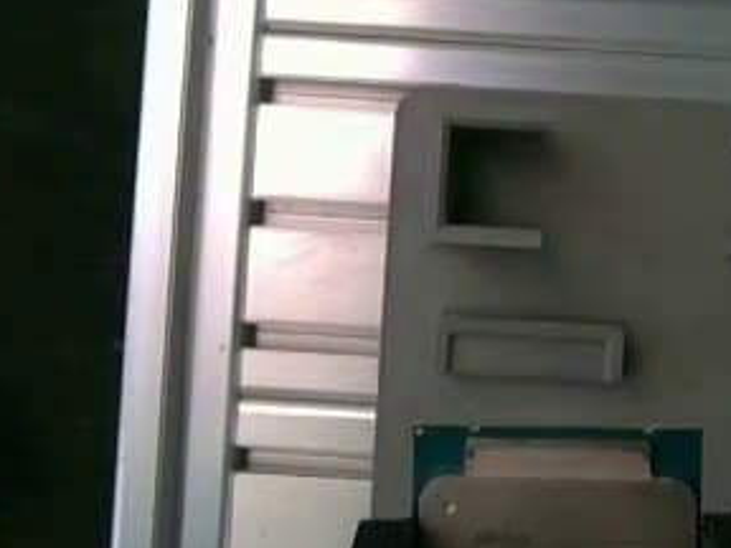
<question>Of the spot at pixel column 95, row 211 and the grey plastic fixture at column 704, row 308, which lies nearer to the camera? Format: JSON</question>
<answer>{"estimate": "grey plastic fixture at column 704, row 308"}</answer>
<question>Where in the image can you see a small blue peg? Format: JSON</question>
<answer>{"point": null}</answer>
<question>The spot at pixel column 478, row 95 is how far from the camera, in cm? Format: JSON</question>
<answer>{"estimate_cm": 31.9}</answer>
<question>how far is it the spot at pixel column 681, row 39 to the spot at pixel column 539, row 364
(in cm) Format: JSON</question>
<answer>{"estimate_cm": 11.5}</answer>
